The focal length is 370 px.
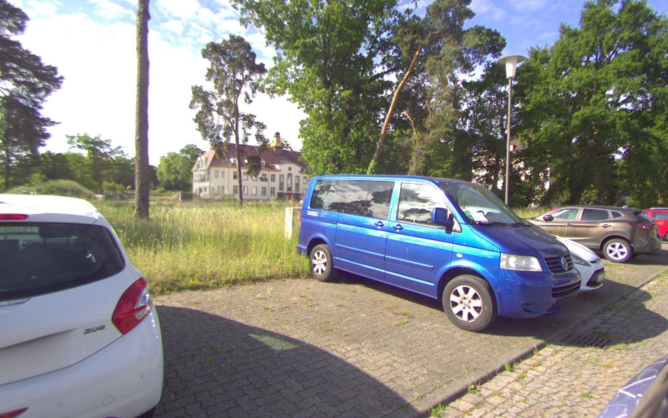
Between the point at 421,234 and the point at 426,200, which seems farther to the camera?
the point at 426,200

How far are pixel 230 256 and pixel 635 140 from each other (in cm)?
5333

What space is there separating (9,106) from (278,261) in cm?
4313

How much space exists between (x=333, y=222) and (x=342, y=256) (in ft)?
2.02

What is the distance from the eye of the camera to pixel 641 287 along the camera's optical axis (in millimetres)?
7485

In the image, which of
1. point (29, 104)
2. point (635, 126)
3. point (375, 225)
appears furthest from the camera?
point (635, 126)

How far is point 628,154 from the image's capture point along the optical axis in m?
42.5

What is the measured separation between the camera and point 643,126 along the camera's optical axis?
133ft

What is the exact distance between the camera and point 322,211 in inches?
273

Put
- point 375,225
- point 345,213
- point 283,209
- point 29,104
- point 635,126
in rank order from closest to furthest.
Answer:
point 375,225 → point 345,213 → point 283,209 → point 29,104 → point 635,126

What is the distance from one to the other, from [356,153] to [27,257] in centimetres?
3810

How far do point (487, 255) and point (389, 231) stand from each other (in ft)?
5.17

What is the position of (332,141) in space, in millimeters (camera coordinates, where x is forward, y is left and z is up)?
(37669, 179, 6566)

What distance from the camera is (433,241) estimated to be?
5.07m

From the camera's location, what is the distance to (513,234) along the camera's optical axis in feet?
15.0

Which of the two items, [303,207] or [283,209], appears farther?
[283,209]

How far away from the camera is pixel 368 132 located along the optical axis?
3600cm

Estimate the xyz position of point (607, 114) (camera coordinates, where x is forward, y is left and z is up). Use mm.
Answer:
(41650, -30600, 10157)

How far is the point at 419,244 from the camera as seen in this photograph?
17.0ft

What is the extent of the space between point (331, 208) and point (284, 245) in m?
1.77

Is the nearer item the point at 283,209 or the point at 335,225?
the point at 335,225

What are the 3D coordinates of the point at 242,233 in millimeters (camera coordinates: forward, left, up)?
(9044, 2222, -582)

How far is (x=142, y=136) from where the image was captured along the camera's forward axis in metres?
13.7
